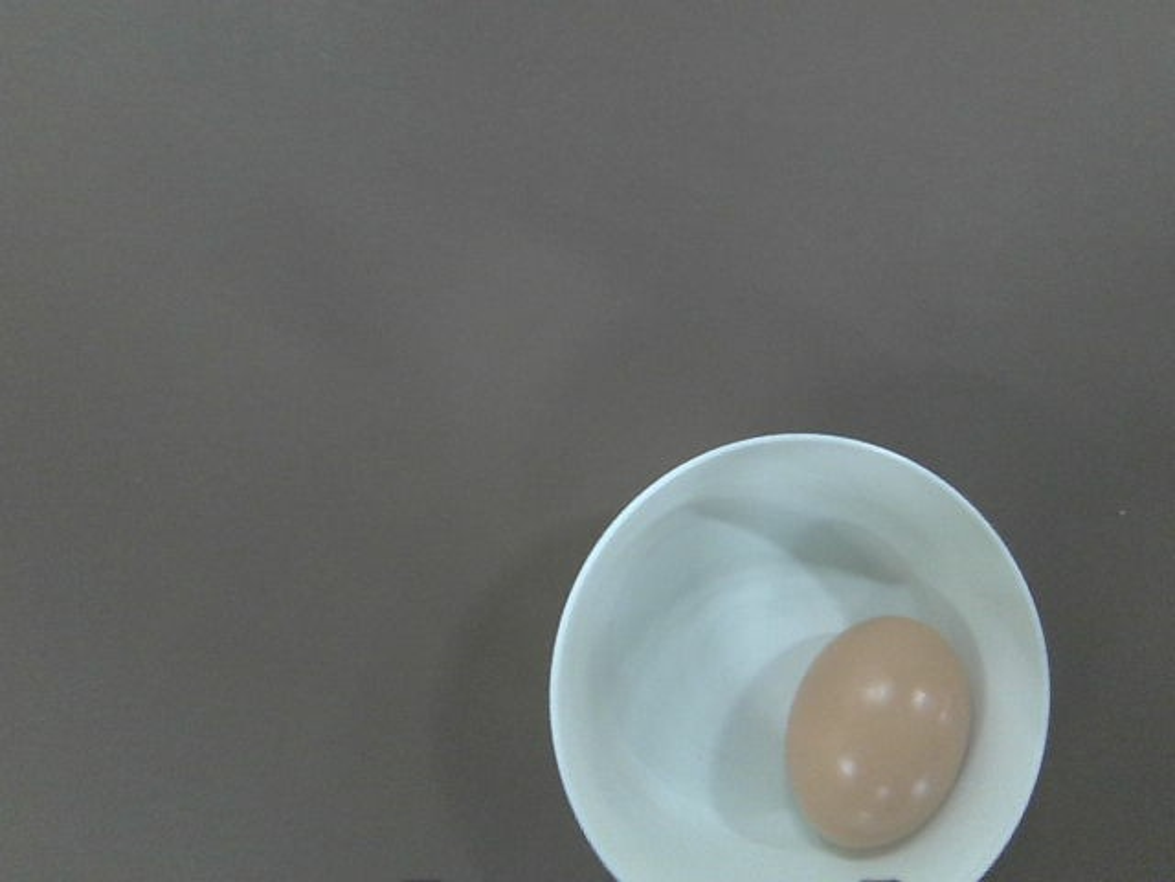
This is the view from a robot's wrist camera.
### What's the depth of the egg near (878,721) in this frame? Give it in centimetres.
Around 21.1 centimetres.

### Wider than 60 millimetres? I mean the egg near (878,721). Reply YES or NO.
NO

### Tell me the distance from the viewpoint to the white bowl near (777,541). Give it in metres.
Roughly 0.247 metres.

